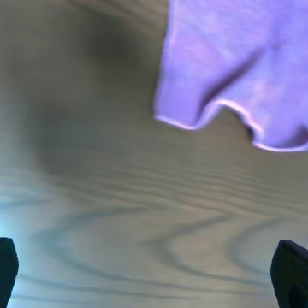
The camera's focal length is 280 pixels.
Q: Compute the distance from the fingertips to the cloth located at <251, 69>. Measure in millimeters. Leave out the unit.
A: 277
